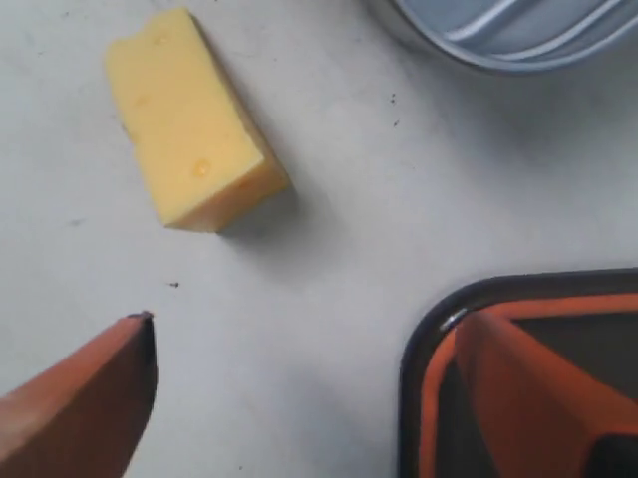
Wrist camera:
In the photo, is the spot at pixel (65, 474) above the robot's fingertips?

No.

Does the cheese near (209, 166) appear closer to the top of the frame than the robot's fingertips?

Yes.

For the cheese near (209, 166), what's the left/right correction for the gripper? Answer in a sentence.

I'd say 0.028 metres left.

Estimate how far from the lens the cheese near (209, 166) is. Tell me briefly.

Roughly 0.131 metres.

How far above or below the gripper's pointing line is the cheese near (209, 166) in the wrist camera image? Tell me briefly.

0.039 metres up in the wrist view.

